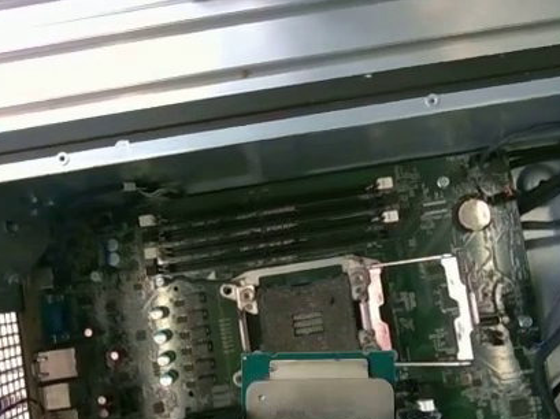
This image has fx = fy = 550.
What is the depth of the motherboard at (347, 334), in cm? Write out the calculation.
Real size: about 30.1 cm
Edges: (37, 359), (535, 319)
Size in the image = sqrt((535 - 37)^2 + (359 - 319)^2) = 500 px
Distance = focal length * real size / size in the image = 550 * 30.1 / 500 = 33.1 cm
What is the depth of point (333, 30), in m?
0.377
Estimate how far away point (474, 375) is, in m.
0.336
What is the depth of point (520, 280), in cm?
34.0
